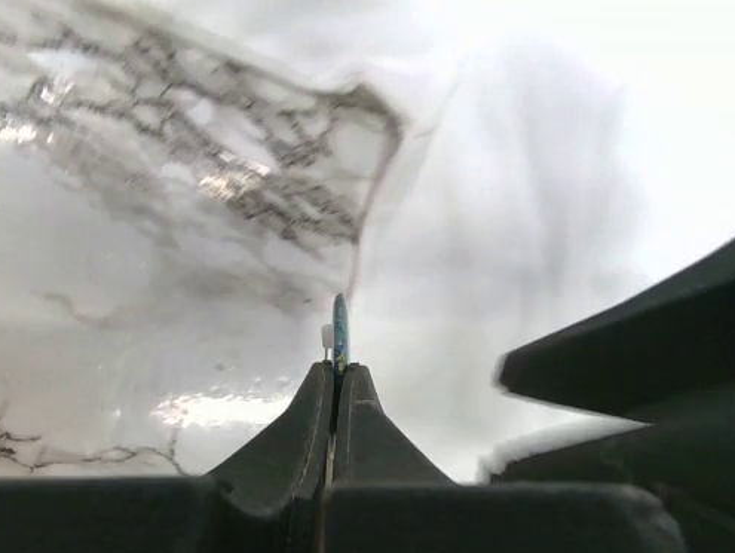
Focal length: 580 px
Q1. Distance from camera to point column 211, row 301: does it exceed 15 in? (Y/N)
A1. N

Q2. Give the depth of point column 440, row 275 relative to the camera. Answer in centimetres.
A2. It's 23.8 cm away.

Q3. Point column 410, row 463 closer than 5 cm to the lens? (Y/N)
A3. N

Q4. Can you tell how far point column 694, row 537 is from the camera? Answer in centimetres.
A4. 12.0 cm.

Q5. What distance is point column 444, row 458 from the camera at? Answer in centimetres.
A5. Its depth is about 25.3 cm.

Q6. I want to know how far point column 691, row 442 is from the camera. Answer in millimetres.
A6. I'd estimate 114 mm.

